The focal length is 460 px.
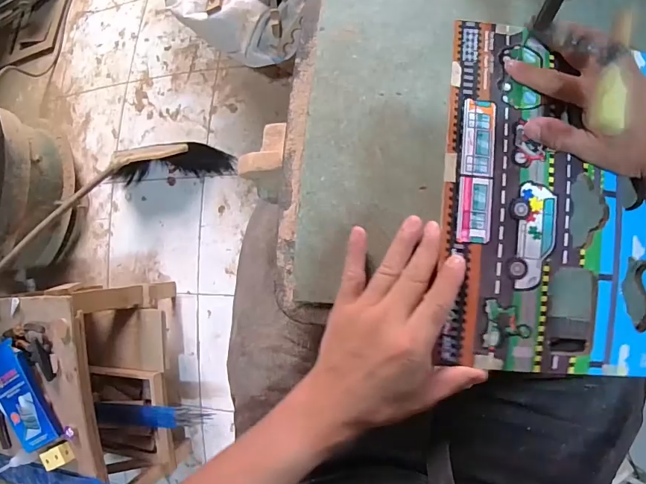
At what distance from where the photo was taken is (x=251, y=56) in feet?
2.736

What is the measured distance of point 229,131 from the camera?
3.742 feet

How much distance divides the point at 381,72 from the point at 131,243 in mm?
994

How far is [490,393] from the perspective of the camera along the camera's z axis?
43.0cm

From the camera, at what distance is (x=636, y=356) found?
0.321 meters

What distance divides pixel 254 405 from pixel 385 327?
23.1cm

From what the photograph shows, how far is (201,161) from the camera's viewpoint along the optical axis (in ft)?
3.800

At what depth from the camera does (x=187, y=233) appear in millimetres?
1155

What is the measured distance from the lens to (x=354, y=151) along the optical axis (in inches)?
15.72

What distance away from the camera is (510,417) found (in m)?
0.412

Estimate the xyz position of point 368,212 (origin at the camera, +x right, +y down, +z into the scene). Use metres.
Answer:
(0.038, -0.026, 0.391)

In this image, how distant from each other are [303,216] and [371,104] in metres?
0.116

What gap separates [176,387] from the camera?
1157 millimetres

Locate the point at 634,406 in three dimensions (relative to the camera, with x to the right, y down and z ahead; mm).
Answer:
(331, 171, 388)

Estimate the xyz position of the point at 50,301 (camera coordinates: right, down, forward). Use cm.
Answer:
(-46.2, 7.9, 66.9)
